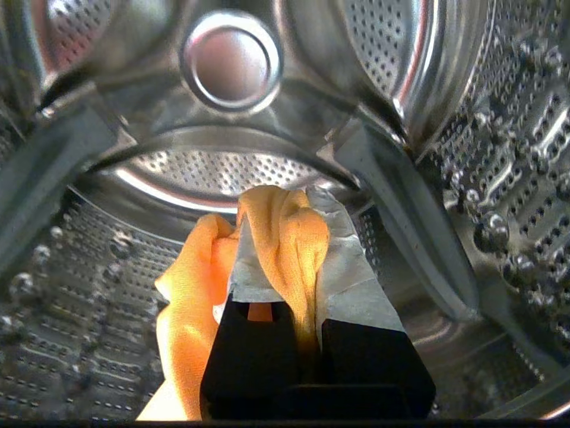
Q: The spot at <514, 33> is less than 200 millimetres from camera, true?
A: nope
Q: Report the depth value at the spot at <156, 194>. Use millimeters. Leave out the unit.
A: 590
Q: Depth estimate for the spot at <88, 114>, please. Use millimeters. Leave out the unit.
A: 502
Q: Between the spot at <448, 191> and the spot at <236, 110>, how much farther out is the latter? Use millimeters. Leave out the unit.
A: 68
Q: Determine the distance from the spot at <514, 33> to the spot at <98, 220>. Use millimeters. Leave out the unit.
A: 550
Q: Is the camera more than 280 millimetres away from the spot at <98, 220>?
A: yep
